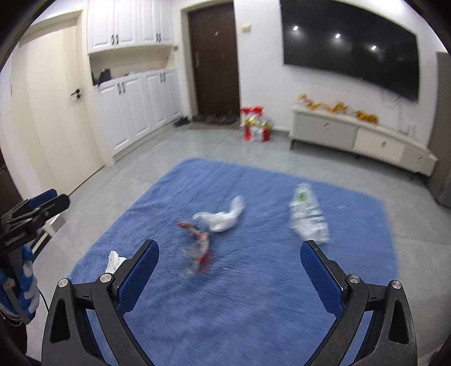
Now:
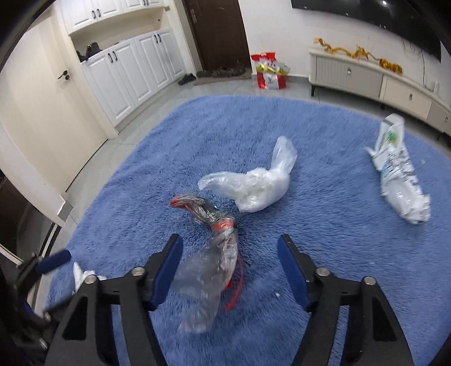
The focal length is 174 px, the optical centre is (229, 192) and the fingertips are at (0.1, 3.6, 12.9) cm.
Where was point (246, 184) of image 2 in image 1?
[214, 218]
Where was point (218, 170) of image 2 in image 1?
[203, 211]
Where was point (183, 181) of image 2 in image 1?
[183, 214]
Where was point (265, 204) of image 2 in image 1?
[222, 229]
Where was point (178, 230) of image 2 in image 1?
[179, 239]
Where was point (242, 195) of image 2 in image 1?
[213, 223]
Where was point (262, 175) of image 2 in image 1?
[222, 215]
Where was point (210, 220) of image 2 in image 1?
[196, 233]
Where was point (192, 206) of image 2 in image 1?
[188, 227]
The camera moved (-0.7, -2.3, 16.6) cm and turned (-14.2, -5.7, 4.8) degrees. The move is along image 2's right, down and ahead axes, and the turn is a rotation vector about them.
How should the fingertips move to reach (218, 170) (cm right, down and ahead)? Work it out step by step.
Match in image 1: (203, 211)
Lens distortion: small
With the camera's turn undone = (203, 211) rotated by (14.2, 5.7, -4.8) degrees = (220, 169)
Parallax in x = 220 - 218 = 2 px, too small to triangulate
Depth ≈ 19.5 cm
Right of the camera = (x - centre x) × depth / focal length = (218 - 229) × 19.5 / 174 = -1.2 cm
Down from the camera = (y - centre y) × depth / focal length = (170 - 192) × 19.5 / 174 = -2.5 cm
Offset = (right, down, depth) - fingertips = (-1.2, -2.5, 19.5) - (0.1, 3.6, 12.9) = (-1.3, -6.1, 6.6) cm
Would the fingertips close on that exact spot? no
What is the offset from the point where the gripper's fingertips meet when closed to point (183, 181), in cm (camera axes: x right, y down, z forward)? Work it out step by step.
Match in image 1: (183, 214)
Lens distortion: too large to triangulate
Depth ≈ 19.6 cm
Right of the camera = (x - centre x) × depth / focal length = (183 - 229) × 19.6 / 174 = -5.2 cm
Down from the camera = (y - centre y) × depth / focal length = (181 - 192) × 19.6 / 174 = -1.2 cm
Offset = (right, down, depth) - fingertips = (-5.2, -1.2, 19.6) - (0.1, 3.6, 12.9) = (-5.3, -4.8, 6.7) cm
Would the fingertips close on that exact spot? no
